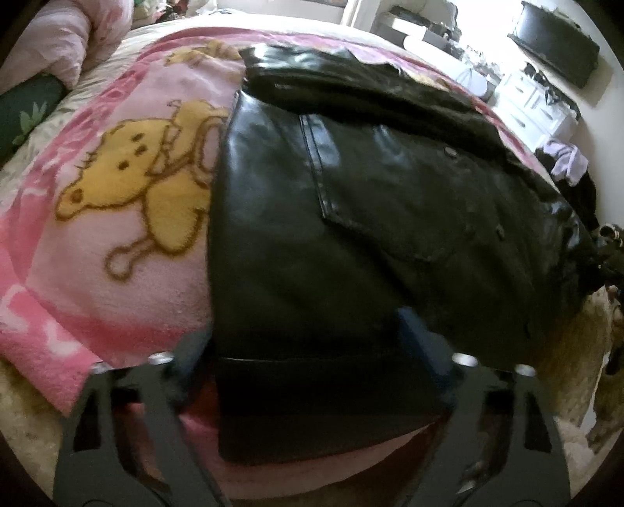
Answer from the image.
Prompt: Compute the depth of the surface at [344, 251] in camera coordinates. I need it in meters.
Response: 0.12

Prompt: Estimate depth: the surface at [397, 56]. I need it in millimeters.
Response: 616

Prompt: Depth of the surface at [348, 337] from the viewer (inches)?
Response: 4

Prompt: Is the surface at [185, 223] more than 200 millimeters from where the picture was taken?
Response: no

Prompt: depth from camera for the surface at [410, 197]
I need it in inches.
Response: 6

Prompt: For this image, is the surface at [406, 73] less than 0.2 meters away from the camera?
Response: no

